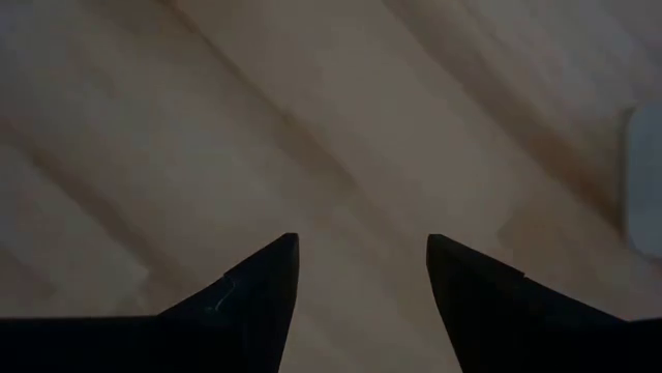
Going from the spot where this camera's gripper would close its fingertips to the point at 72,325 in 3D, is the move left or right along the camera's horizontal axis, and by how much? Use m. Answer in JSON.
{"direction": "left", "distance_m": 0.038}

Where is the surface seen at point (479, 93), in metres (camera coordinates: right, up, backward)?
(0.111, 0.073, -0.257)

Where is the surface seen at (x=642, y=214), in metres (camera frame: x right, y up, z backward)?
(0.240, -0.021, -0.259)

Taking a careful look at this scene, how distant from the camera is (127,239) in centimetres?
22.0

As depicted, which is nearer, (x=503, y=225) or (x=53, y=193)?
(x=53, y=193)

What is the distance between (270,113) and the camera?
23.5 cm

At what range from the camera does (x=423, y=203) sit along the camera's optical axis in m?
0.25

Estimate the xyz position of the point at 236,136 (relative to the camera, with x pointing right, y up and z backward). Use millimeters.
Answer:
(-68, 36, -231)

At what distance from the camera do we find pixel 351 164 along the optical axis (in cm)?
24.1

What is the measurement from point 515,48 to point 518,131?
0.215 ft

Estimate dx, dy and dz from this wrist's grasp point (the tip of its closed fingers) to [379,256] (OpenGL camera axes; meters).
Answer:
(0.021, -0.030, -0.133)

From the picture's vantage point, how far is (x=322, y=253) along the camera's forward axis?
23.7cm

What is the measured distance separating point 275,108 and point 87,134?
0.406 feet

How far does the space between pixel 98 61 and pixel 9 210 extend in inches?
4.34

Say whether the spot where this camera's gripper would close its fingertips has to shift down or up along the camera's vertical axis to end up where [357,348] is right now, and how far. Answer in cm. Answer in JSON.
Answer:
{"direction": "down", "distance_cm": 9.5}

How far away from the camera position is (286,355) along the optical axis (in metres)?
0.23

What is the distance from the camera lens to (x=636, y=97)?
0.28m

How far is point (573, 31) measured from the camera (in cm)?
27.0

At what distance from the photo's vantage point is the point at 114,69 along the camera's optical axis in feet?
0.73

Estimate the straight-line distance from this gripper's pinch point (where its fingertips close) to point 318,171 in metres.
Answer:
0.13

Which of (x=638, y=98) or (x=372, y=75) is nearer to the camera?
(x=372, y=75)

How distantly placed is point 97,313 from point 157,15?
0.20 metres

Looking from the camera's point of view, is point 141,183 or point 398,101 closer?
point 141,183

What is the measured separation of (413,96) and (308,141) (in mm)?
85
